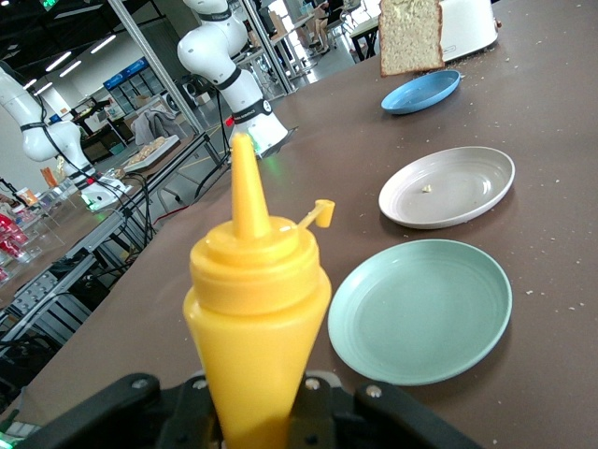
**Which of the yellow squeeze bottle or the mint green plate is the shorter distance from the camera?**
The yellow squeeze bottle, it seems.

**11 cm of clearance, enough for the mint green plate? True or false?**
False

**What is the distance between the mint green plate at pixel (420, 312) and the yellow squeeze bottle at pixel (258, 298), measured point to point?**
Looks like 35.2 cm.

